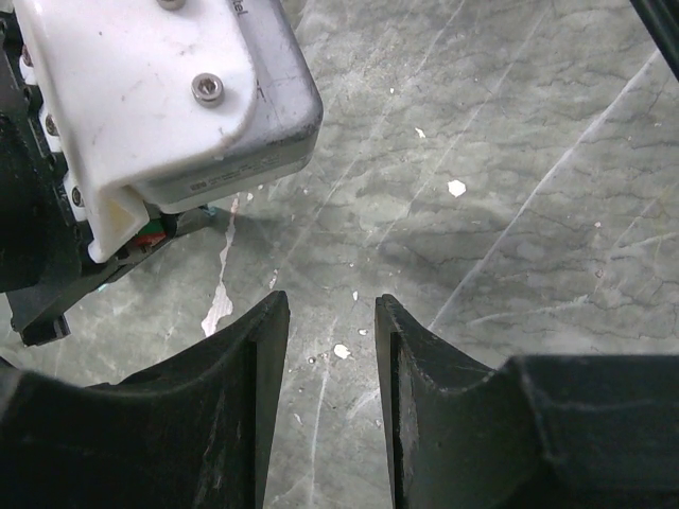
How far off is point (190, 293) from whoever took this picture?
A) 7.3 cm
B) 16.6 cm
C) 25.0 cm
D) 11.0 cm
C
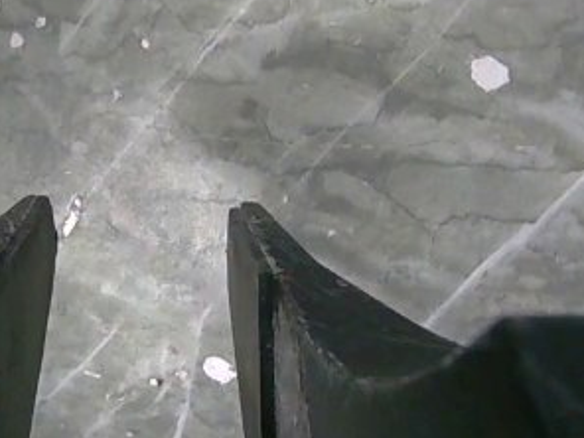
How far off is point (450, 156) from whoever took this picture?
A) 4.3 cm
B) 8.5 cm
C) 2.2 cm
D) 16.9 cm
D
